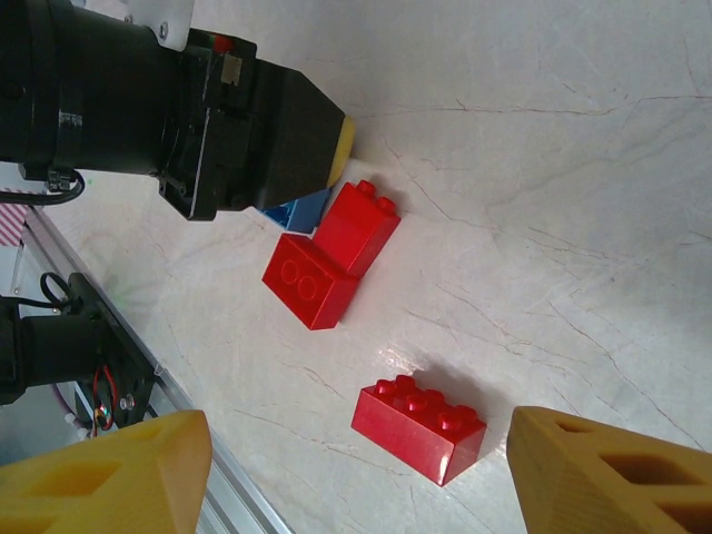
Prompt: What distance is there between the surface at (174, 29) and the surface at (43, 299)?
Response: 534 mm

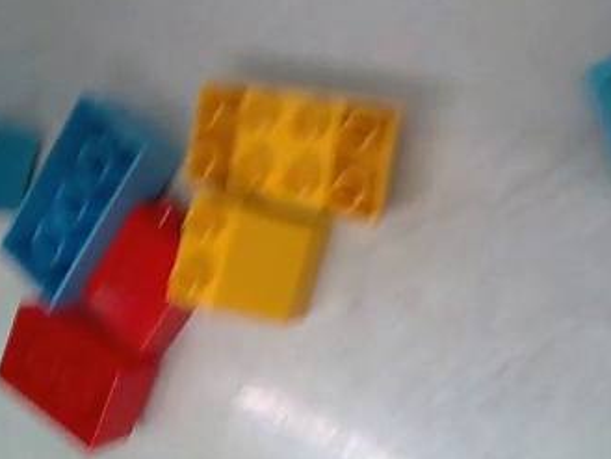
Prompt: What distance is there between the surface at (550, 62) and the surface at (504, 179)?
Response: 33 mm

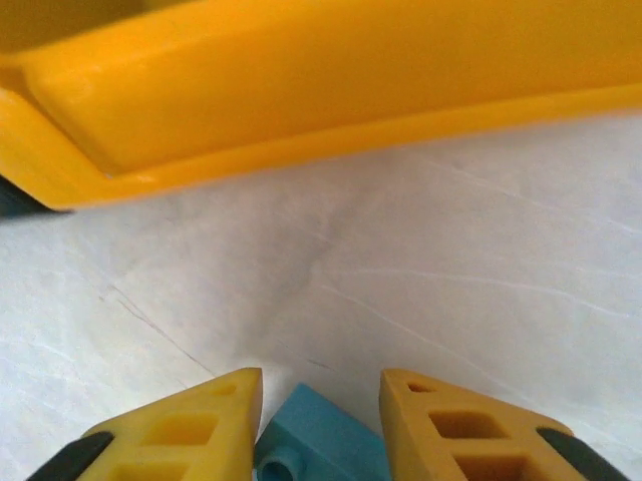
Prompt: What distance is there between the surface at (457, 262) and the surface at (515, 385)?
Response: 33 mm

